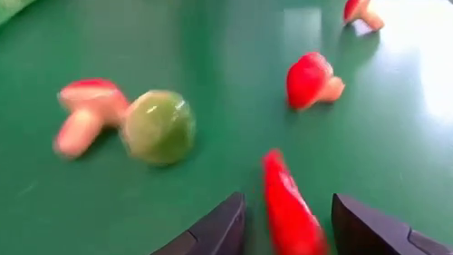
> need width of the mushroom located at 314,86
About 2.9 cm.
> what is distance of the mushroom located at 314,86 to the camera
About 15.0 cm.
